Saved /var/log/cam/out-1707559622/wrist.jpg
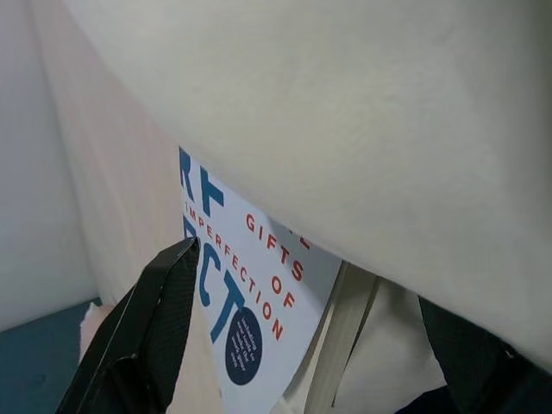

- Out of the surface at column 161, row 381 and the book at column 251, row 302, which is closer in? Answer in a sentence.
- Of the surface at column 161, row 381 and the book at column 251, row 302, nearest the camera position is the surface at column 161, row 381.
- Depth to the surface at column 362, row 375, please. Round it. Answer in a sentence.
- The distance from the camera to the surface at column 362, row 375 is 0.12 meters.
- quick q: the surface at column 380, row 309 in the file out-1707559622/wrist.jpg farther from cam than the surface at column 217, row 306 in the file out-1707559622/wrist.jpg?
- No
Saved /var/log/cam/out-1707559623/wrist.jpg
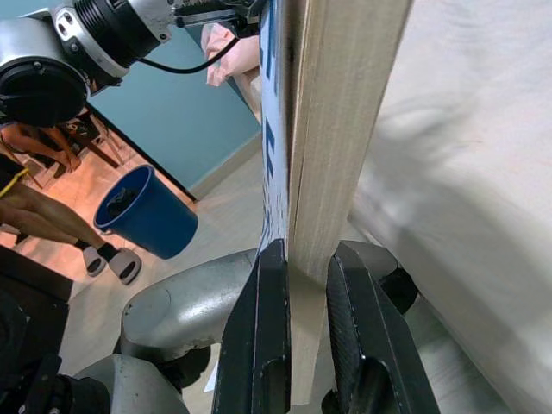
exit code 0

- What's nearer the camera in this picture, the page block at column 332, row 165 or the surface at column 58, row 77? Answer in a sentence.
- Weighing the page block at column 332, row 165 against the surface at column 58, row 77 for camera distance, the nearer is the page block at column 332, row 165.
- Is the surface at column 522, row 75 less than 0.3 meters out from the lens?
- No
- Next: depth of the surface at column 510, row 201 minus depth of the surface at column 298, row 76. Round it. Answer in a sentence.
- From the camera, the surface at column 510, row 201 is more distant than the surface at column 298, row 76 by 0.29 meters.
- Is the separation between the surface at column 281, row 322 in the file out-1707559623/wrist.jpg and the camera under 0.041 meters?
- No
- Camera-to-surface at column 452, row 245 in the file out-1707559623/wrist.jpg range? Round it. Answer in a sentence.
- The surface at column 452, row 245 in the file out-1707559623/wrist.jpg has a depth from the camera of 0.37 meters.
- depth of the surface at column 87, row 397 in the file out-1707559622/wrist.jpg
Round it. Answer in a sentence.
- The distance from the camera to the surface at column 87, row 397 in the file out-1707559622/wrist.jpg is 0.06 meters.
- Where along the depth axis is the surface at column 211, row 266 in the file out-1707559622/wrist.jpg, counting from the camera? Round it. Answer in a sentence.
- The depth at the surface at column 211, row 266 in the file out-1707559622/wrist.jpg is 0.19 meters.
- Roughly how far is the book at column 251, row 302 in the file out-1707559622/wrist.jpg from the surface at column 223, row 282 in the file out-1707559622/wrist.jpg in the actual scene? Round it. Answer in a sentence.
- The actual distance between the book at column 251, row 302 in the file out-1707559622/wrist.jpg and the surface at column 223, row 282 in the file out-1707559622/wrist.jpg is close to 0.03 meters.
